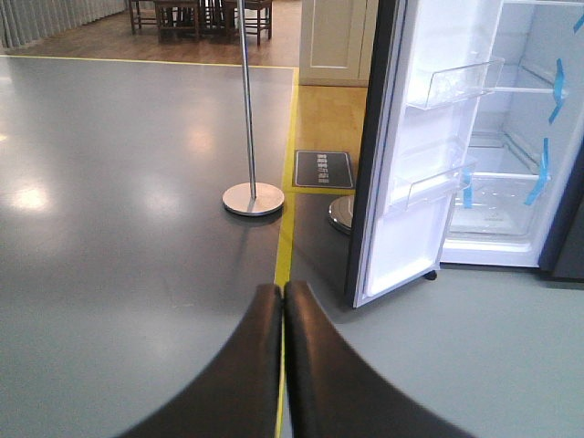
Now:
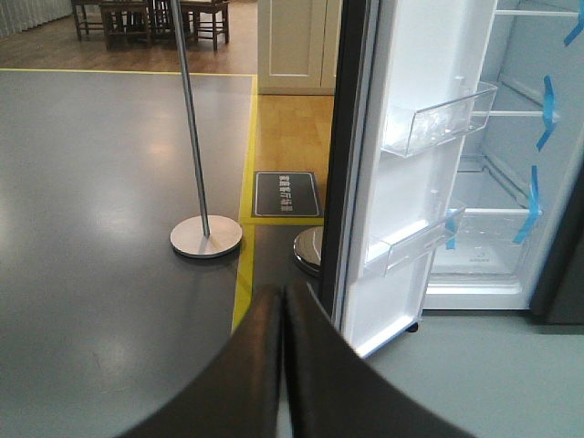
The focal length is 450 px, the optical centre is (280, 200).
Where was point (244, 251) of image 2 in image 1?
[285, 212]
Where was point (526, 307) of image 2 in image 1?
[535, 264]
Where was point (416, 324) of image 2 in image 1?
[434, 272]
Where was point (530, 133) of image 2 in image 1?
[543, 109]
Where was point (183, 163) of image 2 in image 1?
[231, 141]
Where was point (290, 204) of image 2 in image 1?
[327, 178]
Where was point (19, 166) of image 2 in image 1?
[89, 138]
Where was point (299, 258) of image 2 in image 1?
[334, 220]
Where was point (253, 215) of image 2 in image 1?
[293, 185]
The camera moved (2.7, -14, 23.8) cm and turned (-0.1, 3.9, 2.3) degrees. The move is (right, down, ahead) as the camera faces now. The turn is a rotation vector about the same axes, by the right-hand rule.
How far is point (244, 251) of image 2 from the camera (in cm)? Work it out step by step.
Match in image 1: (285, 212)
Lens distortion: small
With the camera's turn undone = (285, 212) rotated by (0.1, -3.9, -2.3) degrees = (255, 212)
Parallax in y = 212 − 251 = -39 px
Pixels from centre = 212 − 200 = 12 px
Depth = (focal length × move down − pixels from centre × move ahead) ÷ parallax = (450 × (-14) − 12 × 23.8) ÷ (-39) = (-6300 − 285.6) ÷ (-39) = -6585.6 ÷ (-39) = 168.9 cm
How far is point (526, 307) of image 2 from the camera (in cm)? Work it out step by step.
Match in image 1: (535, 264)
Lens distortion: small
With the camera's turn undone = (535, 264) rotated by (0.1, -3.9, -2.3) degrees = (498, 252)
Parallax in y = 252 − 307 = -55 px
Pixels from centre = 252 − 200 = 52 px
Depth = (focal length × move down − pixels from centre × move ahead) ÷ parallax = (450 × (-14) − 52 × 23.8) ÷ (-55) = (-6300 − 1237.6) ÷ (-55) = -7537.6 ÷ (-55) = 137.0 cm
